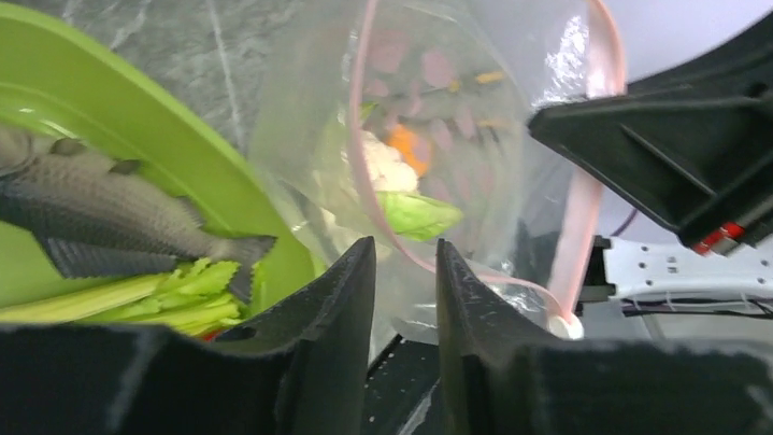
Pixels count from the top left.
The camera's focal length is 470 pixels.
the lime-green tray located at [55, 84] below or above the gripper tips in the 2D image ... above
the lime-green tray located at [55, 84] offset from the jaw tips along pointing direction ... 15.1 cm
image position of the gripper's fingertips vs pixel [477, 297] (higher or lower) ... higher
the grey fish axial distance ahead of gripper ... 8.2 cm
